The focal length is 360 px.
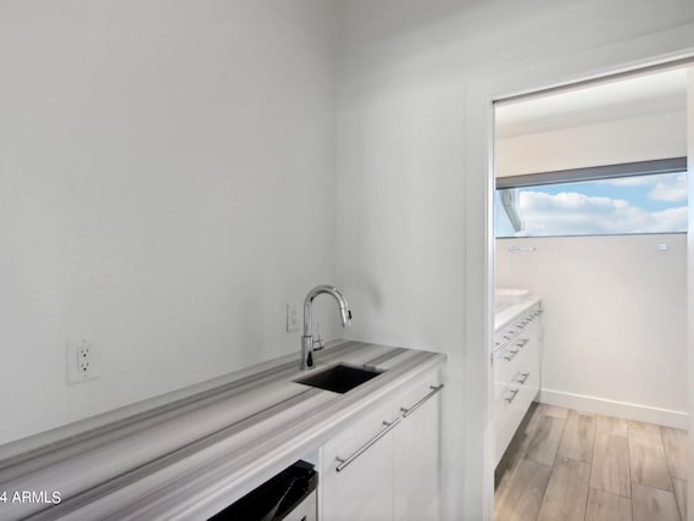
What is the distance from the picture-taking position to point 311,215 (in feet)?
5.83

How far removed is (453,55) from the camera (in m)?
1.59

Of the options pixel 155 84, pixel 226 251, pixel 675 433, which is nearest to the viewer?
pixel 155 84

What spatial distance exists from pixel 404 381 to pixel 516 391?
143 centimetres

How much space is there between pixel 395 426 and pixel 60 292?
110 centimetres

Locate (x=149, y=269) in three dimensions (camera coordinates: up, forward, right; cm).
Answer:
(-3, 115, -61)

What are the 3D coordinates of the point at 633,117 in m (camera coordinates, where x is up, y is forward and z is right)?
(1.14, 2.81, 2.29)

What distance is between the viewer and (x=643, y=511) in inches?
71.9

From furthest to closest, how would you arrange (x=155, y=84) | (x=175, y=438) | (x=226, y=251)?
(x=226, y=251), (x=155, y=84), (x=175, y=438)

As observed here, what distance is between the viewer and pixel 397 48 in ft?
5.77

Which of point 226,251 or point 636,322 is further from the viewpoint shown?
point 636,322

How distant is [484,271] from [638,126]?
245 cm

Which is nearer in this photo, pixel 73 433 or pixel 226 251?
pixel 73 433

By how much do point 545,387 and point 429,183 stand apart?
2.60 m

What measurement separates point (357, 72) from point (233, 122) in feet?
2.70

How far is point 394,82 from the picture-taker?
176cm

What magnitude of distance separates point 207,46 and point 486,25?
1.12 m

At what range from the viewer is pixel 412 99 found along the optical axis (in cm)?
170

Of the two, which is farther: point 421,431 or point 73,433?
point 421,431

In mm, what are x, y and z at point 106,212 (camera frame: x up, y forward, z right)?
(133, 1055, -672)

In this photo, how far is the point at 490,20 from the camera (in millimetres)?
1500

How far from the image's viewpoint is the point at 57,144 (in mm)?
969

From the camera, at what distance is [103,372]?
105cm
